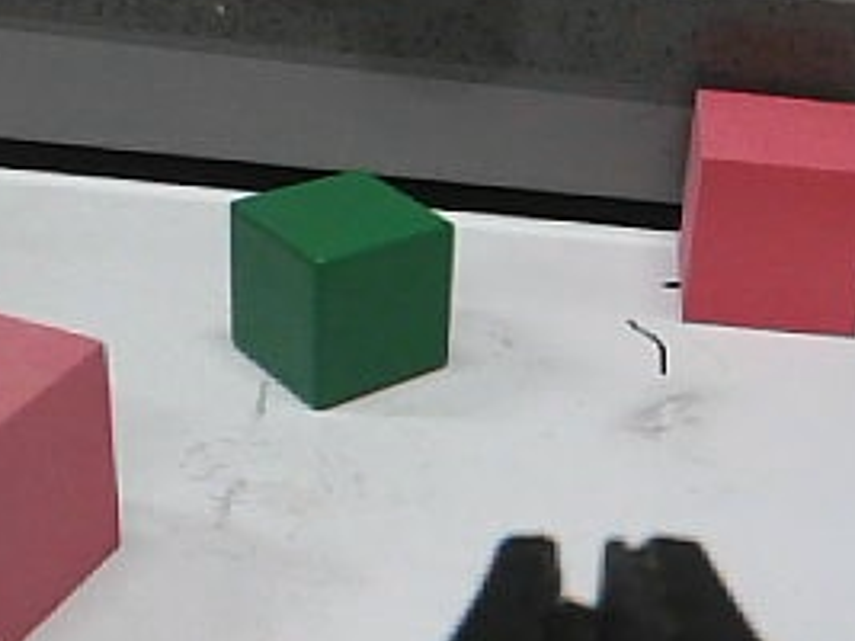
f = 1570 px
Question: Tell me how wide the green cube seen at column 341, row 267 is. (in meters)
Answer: 0.064 m

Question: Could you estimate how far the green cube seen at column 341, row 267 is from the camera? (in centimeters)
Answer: 43.6 cm

